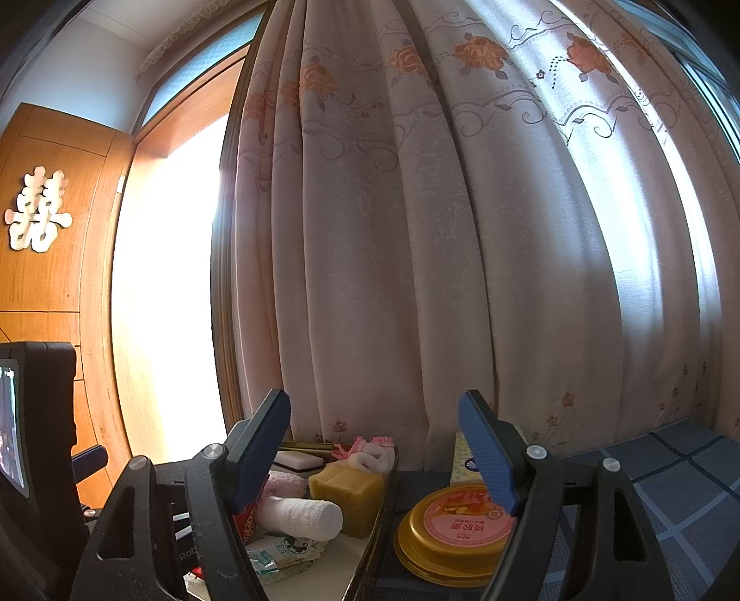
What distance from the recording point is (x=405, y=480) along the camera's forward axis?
0.310 metres

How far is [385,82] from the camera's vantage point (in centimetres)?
32.6

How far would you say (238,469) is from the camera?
2.45 inches

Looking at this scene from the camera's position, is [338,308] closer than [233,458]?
No

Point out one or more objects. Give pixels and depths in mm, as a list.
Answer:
- flowered curtain (440,231): 285 mm
- white rolled cloth (301,511): 188 mm
- gold round tin (456,532): 166 mm
- yellow sponge block (349,493): 236 mm

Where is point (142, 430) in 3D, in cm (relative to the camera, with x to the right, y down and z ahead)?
(-95.9, 46.3, 81.1)

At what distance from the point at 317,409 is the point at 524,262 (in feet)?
0.988

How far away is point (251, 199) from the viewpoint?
16.49 inches

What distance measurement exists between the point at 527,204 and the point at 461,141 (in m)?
0.111

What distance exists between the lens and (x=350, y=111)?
33.2cm

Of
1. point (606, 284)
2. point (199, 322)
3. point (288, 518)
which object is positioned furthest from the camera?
point (199, 322)

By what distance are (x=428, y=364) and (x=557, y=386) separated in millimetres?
149

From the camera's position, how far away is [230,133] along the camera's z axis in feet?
1.853

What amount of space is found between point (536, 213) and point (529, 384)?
186 mm

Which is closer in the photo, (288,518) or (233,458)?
(233,458)

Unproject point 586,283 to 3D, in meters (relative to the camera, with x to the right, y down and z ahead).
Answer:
(0.222, -0.037, 0.236)

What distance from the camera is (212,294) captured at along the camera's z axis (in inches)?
23.06

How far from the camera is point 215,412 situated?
695 mm
